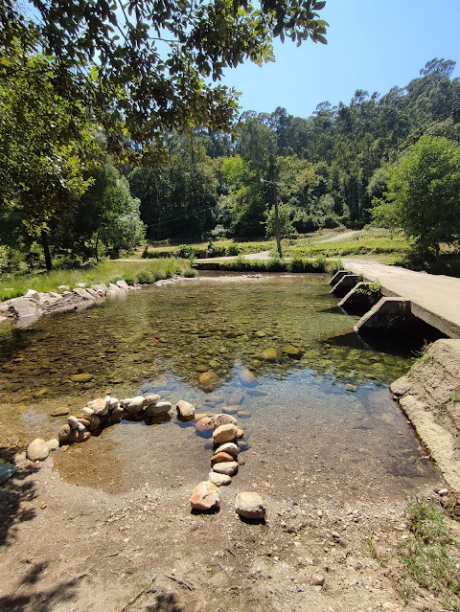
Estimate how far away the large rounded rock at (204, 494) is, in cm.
302.5
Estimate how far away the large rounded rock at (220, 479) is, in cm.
338.8
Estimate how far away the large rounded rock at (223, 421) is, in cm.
451.2
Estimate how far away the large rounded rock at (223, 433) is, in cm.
410.9
